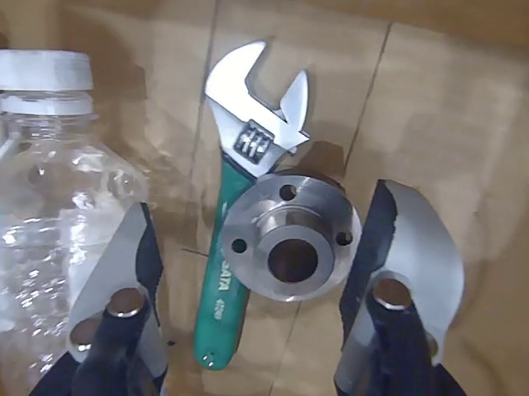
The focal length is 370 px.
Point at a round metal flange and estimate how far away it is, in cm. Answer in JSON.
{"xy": [293, 231], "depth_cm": 12.2}
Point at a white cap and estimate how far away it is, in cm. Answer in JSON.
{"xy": [51, 71], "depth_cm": 12.2}
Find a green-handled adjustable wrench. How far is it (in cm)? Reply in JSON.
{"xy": [255, 134], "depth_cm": 13.9}
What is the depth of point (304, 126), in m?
0.142
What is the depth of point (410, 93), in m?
0.131
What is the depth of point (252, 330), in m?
0.180
